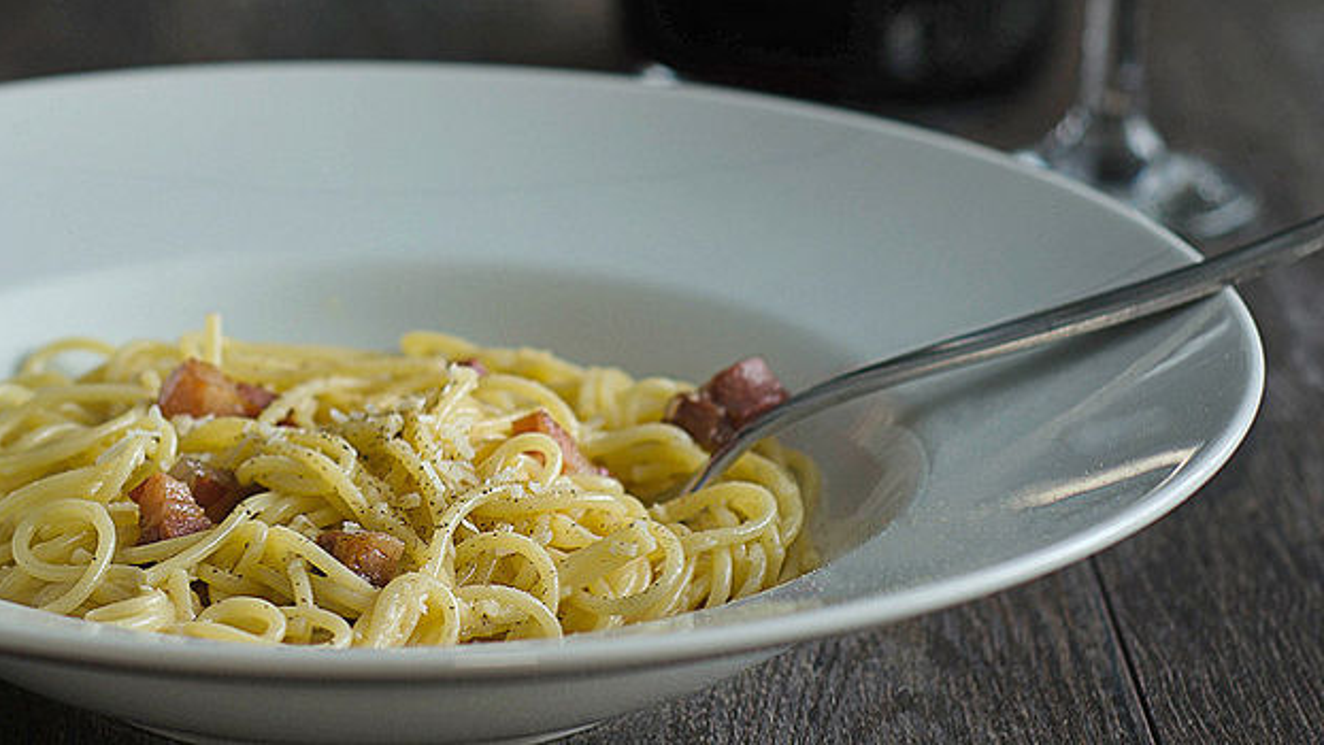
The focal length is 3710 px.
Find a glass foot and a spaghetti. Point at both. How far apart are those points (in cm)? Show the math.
Glass foot: at (1150, 177), depth ≈ 90.3 cm
Spaghetti: at (341, 497), depth ≈ 69.0 cm
Gap in the image plane ≈ 20.6 cm
Depth gap = 90.3 − 69.0 = 21.3 cm
Distance = √(gap in the image plane² + depth gap²) = √(20.6² + 21.3²) = 29.6 cm
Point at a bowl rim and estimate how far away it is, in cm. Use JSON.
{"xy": [277, 660], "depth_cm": 58.7}
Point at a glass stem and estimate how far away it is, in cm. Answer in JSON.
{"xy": [1114, 35], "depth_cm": 91.4}
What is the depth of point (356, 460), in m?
0.699
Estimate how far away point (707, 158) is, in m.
0.782
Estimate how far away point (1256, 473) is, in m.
0.778
